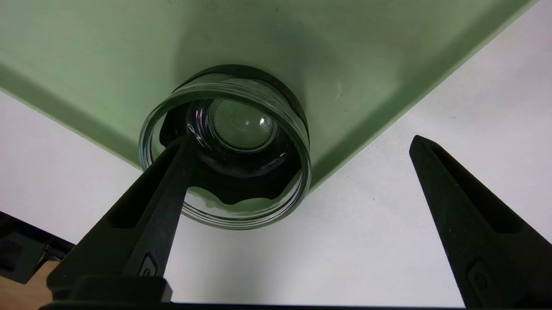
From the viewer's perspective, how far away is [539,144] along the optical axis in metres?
0.165

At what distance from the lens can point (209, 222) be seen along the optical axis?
5.64 inches

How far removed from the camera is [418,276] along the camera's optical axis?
0.240 meters

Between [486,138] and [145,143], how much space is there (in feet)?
0.609

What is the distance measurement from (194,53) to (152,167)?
0.259 ft

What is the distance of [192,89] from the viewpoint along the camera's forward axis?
0.105 metres

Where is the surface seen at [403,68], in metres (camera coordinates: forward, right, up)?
(0.143, 0.065, 0.046)

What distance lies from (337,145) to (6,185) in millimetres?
252

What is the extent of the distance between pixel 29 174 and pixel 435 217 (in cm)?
26.4

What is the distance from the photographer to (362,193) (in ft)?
0.636

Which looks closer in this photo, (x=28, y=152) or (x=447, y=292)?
(x=28, y=152)

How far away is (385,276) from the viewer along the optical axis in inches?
9.59

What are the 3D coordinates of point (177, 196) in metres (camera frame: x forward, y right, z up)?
(0.096, -0.035, -0.014)

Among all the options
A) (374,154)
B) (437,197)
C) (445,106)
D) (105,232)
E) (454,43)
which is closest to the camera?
(105,232)

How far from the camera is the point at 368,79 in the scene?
0.485ft

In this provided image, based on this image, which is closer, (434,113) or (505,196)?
(434,113)

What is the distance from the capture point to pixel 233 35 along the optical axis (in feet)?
0.460

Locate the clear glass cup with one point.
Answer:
(224, 146)
